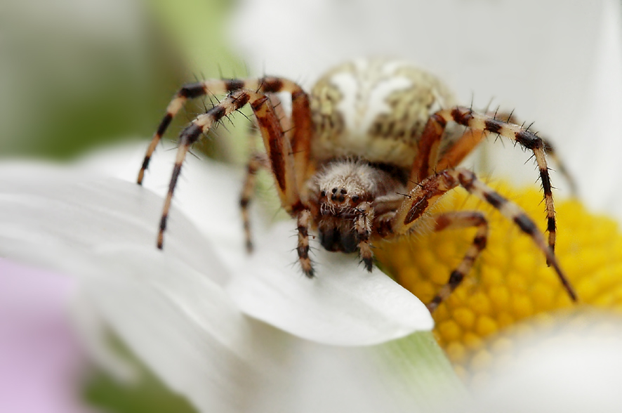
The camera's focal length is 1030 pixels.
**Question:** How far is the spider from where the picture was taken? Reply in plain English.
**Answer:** Around 5 centimeters.

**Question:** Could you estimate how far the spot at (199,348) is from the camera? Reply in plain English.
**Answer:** 4 centimeters, roughly.

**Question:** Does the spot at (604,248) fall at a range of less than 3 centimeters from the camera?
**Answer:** No.

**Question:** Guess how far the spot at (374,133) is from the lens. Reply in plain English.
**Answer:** Roughly 5 centimeters from the viewpoint.

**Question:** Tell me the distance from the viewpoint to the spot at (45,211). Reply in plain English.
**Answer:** Roughly 4 centimeters from the viewpoint.

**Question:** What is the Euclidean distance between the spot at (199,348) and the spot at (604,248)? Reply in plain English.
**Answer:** roughly 2 centimeters

